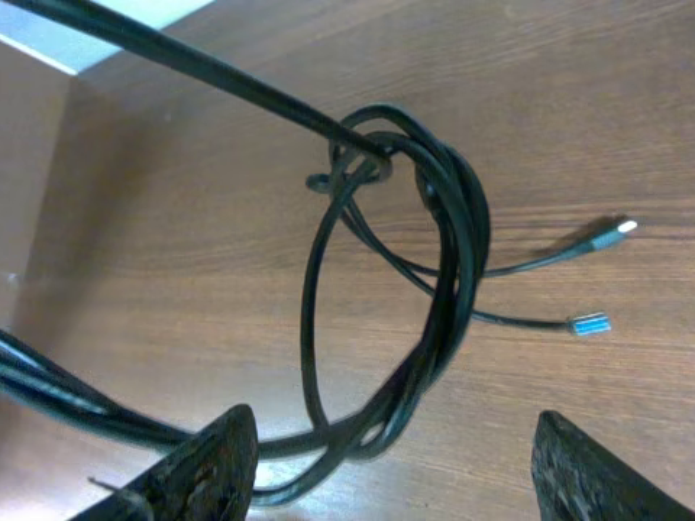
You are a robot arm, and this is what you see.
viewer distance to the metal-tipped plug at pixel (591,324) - 12.9 in
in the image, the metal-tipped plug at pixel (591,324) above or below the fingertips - Above
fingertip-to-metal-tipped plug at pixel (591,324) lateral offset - Right 5.3 in
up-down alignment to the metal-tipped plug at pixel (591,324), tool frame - Down 4.2 in
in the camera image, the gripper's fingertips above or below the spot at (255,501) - Above
